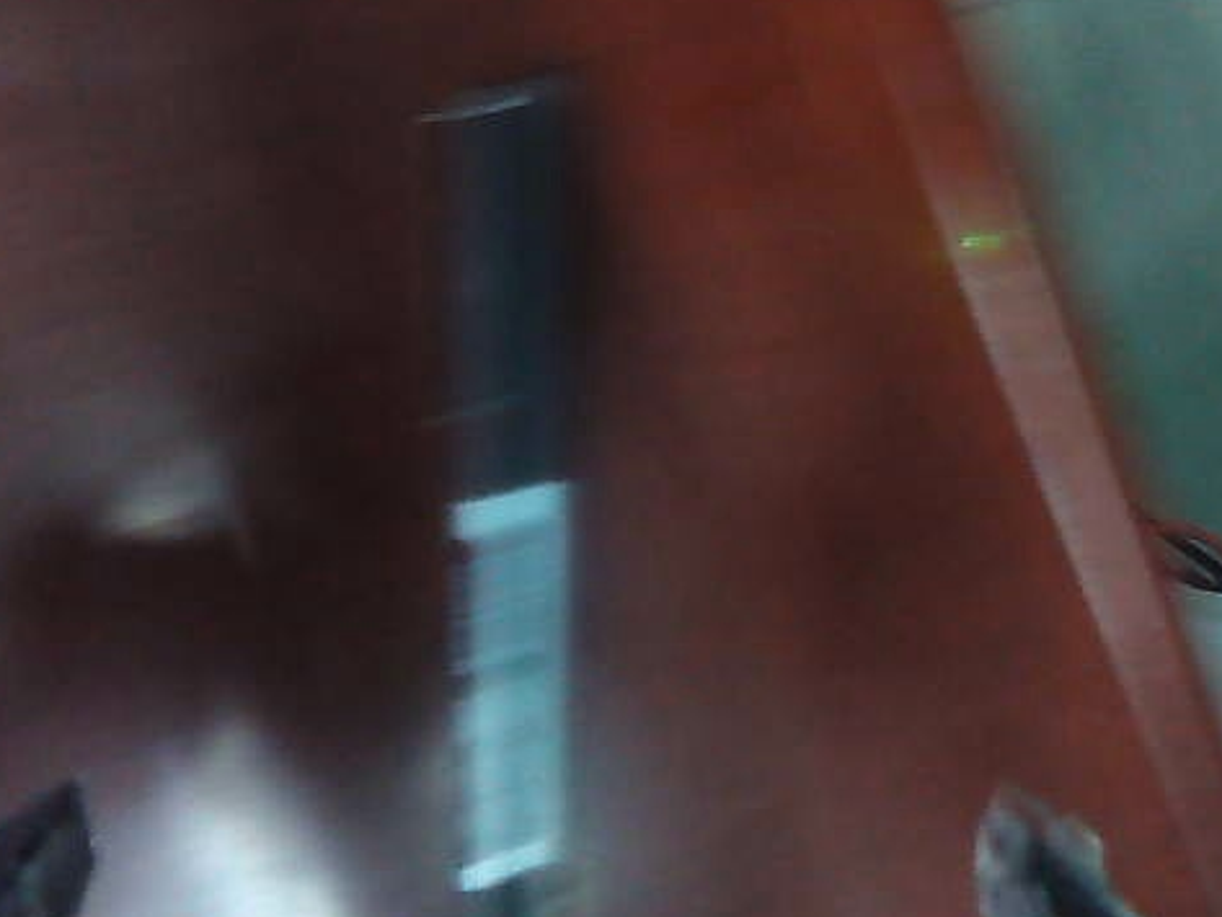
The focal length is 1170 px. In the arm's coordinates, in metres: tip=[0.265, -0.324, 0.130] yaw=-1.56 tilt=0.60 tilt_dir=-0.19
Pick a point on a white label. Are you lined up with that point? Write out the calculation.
White label: at (505, 610)
Spot straight below the gripper: (513, 670)
Gap right in the picture ≈ -0.002 m
Gap up in the picture ≈ 0.009 m
Picture right, in the arm's axes = (cos(yaw), sin(yaw)) = (cos(-1.56), sin(-1.56)) = (0.011, -1.000)
Picture up, in the arm's axes = (-sin(yaw), cos(yaw)) = (1.000, 0.011)
Move = gap right · picture right + gap up · picture up = -0.002 · (0.011, -1.000) + 0.009 · (1.000, 0.011) = (0.009, 0.002) m
New position = tip + move = (0.265, -0.324) + (0.009, 0.002) = (0.274, -0.322) m
Length of the move = √(0.009² + 0.002²) = 0.009 m
Lined up (within 0.02 m)? 0.009 < 0.02, so yes
